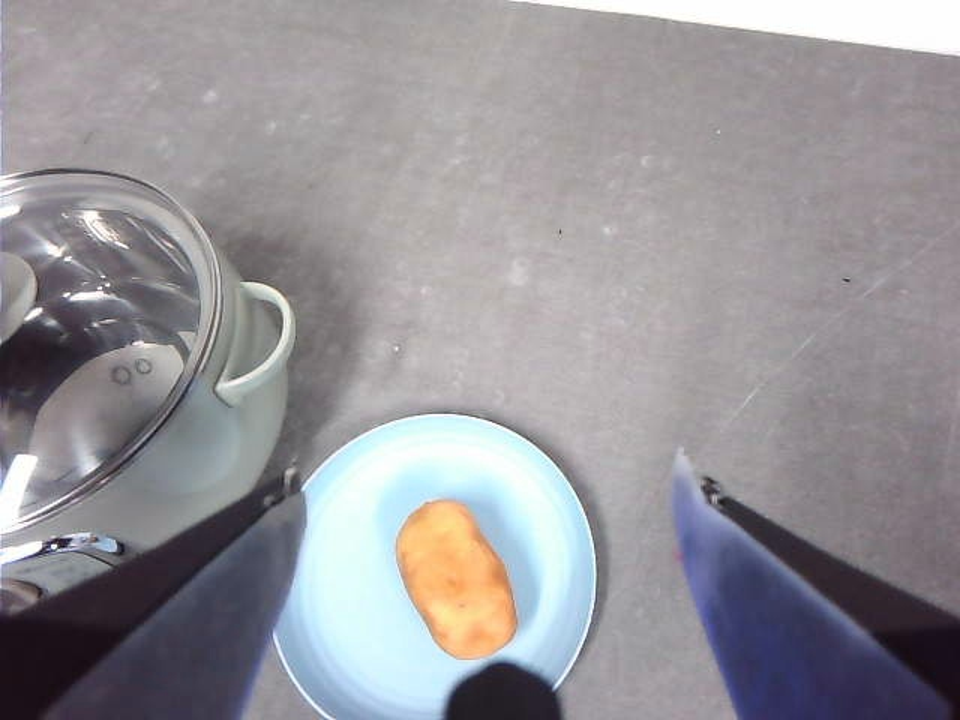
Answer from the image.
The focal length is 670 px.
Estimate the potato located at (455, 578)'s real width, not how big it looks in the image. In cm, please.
5.4cm.
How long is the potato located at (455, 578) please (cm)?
9.1cm.
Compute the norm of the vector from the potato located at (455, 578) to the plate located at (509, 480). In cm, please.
9.3cm.
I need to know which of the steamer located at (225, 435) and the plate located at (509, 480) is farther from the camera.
The plate.
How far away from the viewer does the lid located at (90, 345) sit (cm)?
48.8cm.
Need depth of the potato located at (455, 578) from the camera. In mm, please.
380mm.
